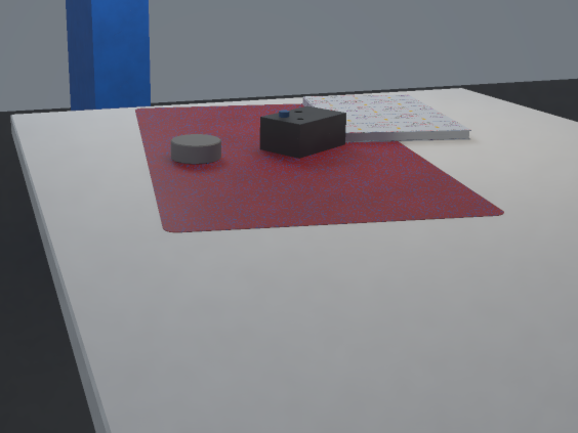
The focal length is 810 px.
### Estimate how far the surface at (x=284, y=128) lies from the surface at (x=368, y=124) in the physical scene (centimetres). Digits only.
16.1

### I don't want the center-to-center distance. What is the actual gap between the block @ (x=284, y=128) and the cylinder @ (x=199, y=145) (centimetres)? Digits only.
5.6

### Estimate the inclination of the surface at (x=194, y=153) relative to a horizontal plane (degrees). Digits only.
90

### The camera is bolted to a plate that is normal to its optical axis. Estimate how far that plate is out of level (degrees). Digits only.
71

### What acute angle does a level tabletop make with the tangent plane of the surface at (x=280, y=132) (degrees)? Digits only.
90

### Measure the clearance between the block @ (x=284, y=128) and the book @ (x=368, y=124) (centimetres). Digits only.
0.5

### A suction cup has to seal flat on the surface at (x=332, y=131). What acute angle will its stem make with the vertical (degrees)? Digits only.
90

